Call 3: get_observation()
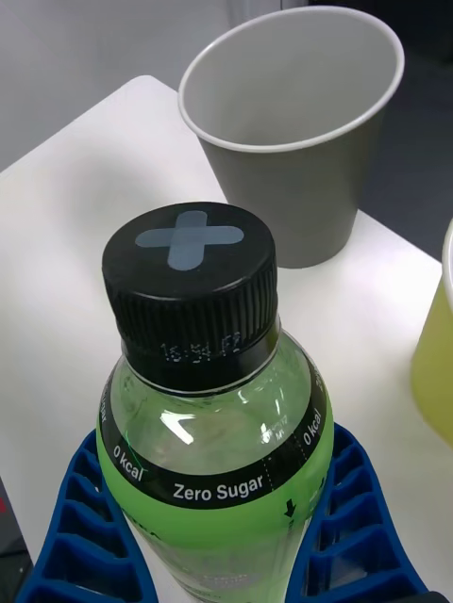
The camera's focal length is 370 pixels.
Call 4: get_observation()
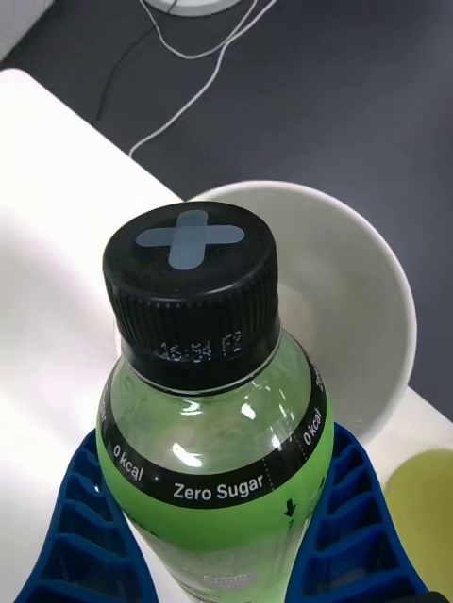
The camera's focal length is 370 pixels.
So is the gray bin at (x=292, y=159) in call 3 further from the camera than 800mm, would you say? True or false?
false
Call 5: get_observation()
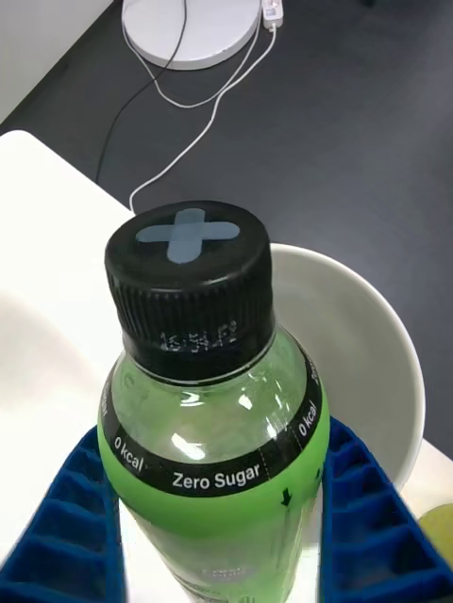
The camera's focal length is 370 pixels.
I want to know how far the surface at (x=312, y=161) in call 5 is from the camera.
1332mm
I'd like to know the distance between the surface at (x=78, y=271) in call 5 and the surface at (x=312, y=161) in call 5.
1068mm
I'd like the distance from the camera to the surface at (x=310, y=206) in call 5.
1294mm
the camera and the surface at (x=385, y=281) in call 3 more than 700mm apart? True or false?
false
